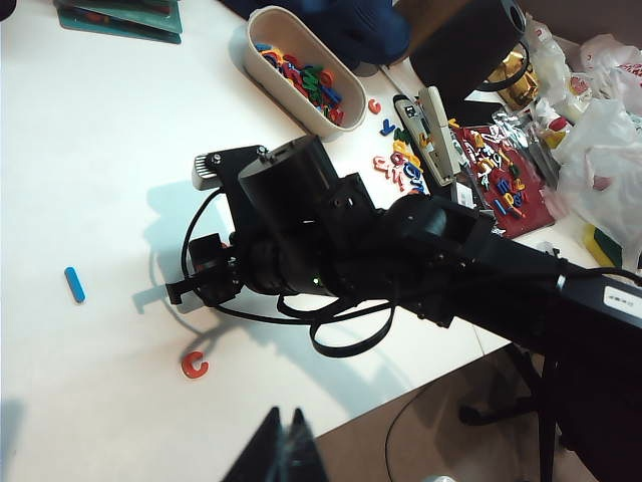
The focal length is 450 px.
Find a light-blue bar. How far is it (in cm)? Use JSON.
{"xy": [75, 284], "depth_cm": 39.3}
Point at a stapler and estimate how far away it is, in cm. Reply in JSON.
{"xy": [436, 125], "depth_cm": 73.3}
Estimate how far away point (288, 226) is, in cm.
29.6
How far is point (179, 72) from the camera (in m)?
0.538
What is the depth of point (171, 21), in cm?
54.0
